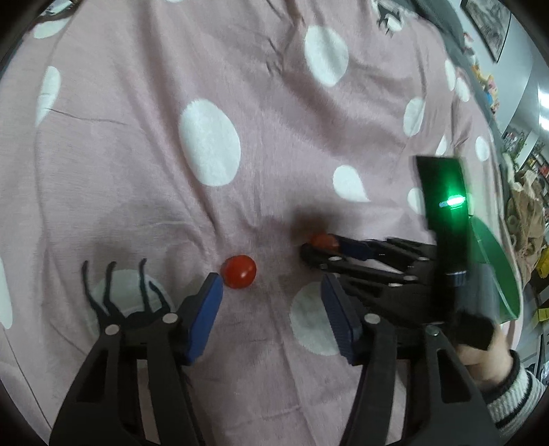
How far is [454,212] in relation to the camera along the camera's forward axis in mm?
75

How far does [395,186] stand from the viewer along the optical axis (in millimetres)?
334

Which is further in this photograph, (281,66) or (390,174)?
(390,174)

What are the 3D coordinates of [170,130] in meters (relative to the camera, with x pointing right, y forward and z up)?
(-0.079, 0.134, 0.072)

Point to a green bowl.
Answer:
(497, 268)

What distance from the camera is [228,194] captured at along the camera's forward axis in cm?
16.7

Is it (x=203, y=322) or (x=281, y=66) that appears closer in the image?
(x=203, y=322)

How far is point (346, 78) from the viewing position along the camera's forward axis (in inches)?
7.43

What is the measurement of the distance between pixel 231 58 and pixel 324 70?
98 millimetres

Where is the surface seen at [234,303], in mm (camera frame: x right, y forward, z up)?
(-32, 160, -64)

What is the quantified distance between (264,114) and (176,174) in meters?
0.11

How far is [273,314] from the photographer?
164 millimetres

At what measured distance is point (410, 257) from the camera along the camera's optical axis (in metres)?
0.15

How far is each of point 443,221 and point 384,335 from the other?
0.209 ft

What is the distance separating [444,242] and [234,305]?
6.03 inches

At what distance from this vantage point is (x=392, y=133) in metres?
0.26

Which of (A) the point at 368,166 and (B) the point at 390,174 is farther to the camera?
(B) the point at 390,174

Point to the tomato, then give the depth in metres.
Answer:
(322, 241), 0.197 metres

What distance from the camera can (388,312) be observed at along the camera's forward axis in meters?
0.09
